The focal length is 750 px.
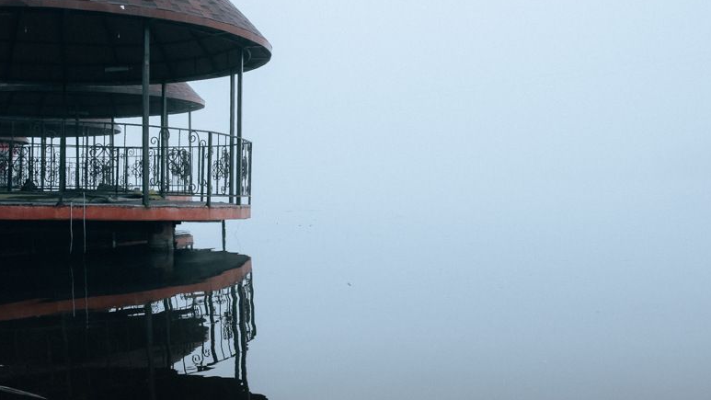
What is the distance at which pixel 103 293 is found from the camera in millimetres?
10161

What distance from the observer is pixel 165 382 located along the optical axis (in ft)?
19.7

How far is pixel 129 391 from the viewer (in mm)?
5635

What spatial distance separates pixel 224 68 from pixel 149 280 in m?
5.42

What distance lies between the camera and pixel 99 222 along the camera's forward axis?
1273 cm

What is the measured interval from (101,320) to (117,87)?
1280 cm

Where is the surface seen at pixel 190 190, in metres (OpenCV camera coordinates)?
(-3.10, -0.17, 14.01)

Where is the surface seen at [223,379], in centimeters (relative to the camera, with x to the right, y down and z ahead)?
(-112, 153, 633)

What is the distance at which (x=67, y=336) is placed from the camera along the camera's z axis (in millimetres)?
7414

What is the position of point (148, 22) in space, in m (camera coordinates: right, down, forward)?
(-3.19, -2.73, 11.48)

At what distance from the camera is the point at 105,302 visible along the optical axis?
9.42 m

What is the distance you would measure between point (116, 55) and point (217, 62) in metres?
2.20

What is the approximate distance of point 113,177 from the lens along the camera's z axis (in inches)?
715

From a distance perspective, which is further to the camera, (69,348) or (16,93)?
(16,93)

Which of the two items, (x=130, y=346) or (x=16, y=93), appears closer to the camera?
(x=130, y=346)

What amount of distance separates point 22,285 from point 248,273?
200 inches

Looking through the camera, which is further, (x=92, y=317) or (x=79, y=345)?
(x=92, y=317)

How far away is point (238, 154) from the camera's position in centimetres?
1420

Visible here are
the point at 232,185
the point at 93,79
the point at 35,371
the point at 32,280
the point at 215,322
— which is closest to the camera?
the point at 35,371

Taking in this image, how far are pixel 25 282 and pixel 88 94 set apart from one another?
10.9 m

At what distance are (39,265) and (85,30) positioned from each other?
16.5ft

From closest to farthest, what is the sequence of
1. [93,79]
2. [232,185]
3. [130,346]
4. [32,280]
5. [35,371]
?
[35,371], [130,346], [32,280], [232,185], [93,79]

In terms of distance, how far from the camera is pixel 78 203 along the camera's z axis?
11.2m
